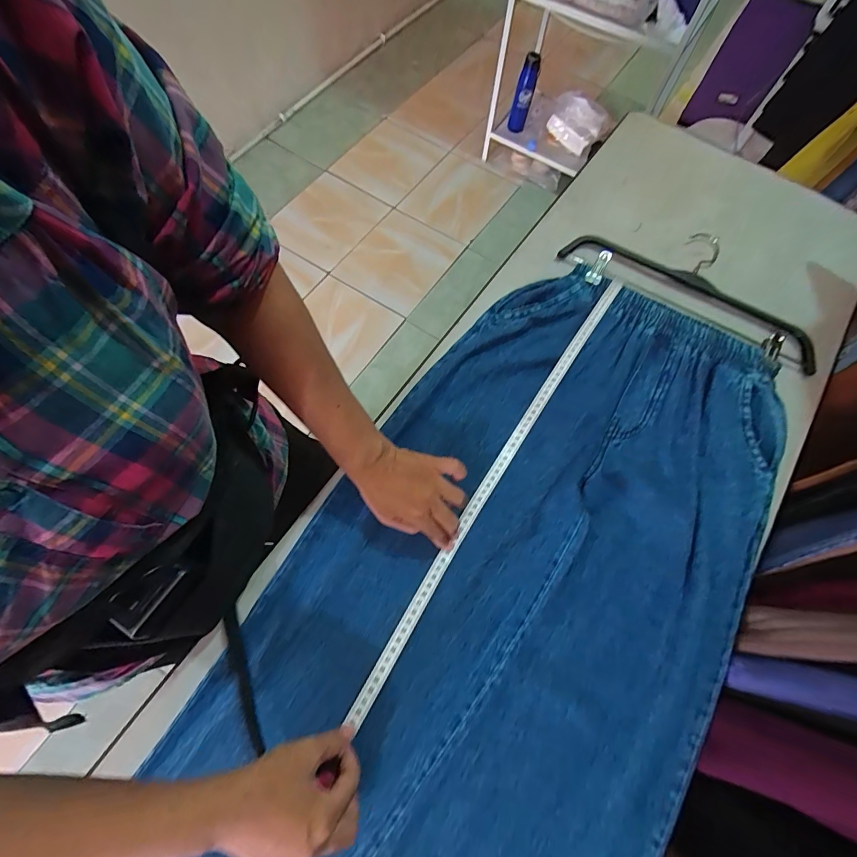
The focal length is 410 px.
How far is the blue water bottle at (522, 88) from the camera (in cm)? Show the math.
Edges: (535, 51), (513, 133)
Physical size ≈ 31.1 cm
Apparent size = √((535 - 513)² + (133 - 51)²) = 85 px
Depth = focal length × physical size / apparent size = 410 × 31.1 / 85 = 150.0 cm
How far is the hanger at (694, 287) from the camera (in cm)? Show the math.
Edges: (572, 240), (815, 355)
Physical size ≈ 38.2 cm
Apparent size = √((815 - 572)² + (355 - 240)²) = 269 px
Depth = focal length × physical size / apparent size = 410 × 38.2 / 269 = 58.2 cm
